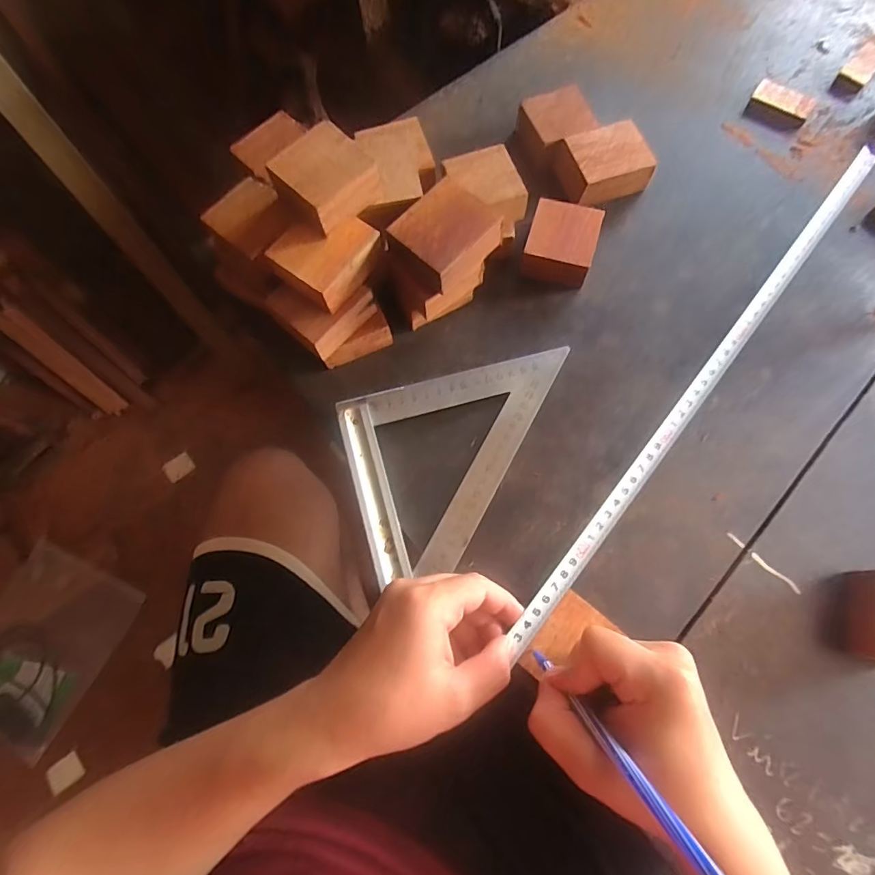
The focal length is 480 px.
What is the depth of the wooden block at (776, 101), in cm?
45.9
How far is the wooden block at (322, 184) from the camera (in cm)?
33.1
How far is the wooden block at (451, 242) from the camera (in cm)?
34.5
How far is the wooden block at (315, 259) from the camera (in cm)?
34.4
